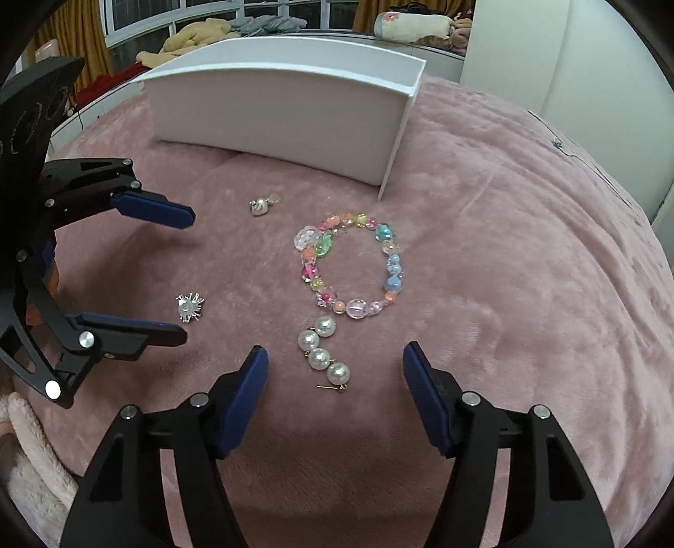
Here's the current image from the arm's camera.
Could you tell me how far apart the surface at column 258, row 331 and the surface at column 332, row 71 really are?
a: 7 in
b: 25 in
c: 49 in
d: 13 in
a
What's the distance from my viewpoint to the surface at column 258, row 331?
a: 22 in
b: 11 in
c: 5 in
c
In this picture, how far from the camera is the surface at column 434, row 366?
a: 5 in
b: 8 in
a
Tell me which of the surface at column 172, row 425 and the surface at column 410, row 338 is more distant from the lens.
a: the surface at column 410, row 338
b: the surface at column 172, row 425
a
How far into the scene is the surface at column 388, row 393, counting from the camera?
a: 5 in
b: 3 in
a
